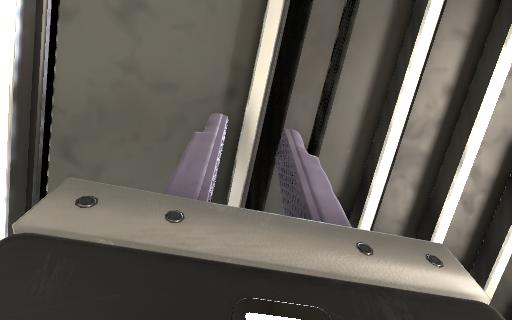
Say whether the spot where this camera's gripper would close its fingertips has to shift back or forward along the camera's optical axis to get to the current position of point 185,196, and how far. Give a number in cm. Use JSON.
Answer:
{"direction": "back", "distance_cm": 9.3}

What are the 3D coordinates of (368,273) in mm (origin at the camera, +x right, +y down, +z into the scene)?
(27, 27, 66)

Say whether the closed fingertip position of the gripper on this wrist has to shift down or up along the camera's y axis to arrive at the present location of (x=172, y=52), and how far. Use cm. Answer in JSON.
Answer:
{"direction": "up", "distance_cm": 7.1}

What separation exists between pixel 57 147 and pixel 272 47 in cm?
19.4

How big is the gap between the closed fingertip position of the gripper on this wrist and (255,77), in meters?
0.052

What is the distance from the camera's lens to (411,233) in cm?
26.7

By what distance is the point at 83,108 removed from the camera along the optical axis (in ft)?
0.733

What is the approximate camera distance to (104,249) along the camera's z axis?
0.054 metres

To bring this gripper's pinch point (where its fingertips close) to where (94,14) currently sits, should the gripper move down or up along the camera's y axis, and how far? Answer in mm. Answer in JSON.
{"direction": "up", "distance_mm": 97}

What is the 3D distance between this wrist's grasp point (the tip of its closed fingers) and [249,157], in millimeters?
37

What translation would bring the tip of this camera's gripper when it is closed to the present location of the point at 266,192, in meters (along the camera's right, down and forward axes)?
(0.012, 0.046, 0.077)

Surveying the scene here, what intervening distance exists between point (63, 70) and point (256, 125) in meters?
0.159

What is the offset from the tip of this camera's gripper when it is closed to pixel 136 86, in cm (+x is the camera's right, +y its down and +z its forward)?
(-9.5, -4.5, 3.7)

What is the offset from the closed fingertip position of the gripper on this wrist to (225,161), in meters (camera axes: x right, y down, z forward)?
(-0.024, 0.016, 0.055)

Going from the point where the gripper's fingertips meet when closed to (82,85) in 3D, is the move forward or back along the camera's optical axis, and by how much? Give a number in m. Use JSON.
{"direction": "forward", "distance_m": 0.035}

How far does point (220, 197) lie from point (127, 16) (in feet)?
0.536

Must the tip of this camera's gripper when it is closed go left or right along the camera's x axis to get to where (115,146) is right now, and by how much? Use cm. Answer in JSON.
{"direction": "left", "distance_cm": 11.6}

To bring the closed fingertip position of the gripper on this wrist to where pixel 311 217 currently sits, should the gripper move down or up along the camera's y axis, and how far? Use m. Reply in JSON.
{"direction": "down", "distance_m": 0.036}

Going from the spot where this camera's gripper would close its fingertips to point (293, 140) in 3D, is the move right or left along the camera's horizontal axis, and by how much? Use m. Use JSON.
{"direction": "right", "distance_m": 0.025}

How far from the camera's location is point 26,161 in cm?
22.7
